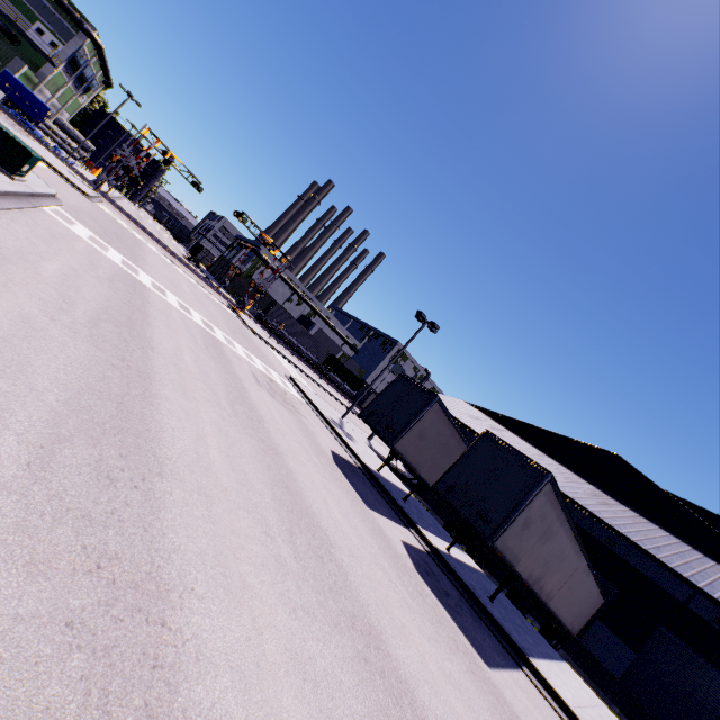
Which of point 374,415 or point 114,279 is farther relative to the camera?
point 374,415

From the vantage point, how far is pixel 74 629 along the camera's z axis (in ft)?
8.45

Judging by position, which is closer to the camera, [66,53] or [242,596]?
[242,596]

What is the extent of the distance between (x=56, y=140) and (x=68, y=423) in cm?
7343

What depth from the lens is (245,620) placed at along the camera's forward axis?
151 inches

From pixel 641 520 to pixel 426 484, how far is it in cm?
1310

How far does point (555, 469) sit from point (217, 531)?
22945 mm

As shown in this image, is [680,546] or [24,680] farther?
[680,546]

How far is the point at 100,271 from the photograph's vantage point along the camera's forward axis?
454 inches

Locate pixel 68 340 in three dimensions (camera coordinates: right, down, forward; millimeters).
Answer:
(-4945, -333, 6098)

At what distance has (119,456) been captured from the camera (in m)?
4.56

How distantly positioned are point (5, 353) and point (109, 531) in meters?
2.91

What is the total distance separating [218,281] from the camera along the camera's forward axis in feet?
233

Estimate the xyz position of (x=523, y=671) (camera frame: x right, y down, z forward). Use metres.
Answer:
(4.28, 8.13, 9.41)

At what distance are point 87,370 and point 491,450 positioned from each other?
1124 cm

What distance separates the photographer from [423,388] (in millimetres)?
15203

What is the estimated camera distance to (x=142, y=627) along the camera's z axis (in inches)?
116

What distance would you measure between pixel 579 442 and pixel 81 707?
94.0 feet

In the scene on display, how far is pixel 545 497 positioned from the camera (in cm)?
1105

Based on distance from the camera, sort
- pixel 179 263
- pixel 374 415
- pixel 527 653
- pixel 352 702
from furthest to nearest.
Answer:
pixel 179 263, pixel 374 415, pixel 527 653, pixel 352 702

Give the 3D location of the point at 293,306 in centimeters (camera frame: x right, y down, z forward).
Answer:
(-1332, -1063, 7162)

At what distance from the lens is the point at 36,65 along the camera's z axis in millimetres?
45906

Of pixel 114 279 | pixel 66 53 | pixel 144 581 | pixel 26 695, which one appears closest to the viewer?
pixel 26 695
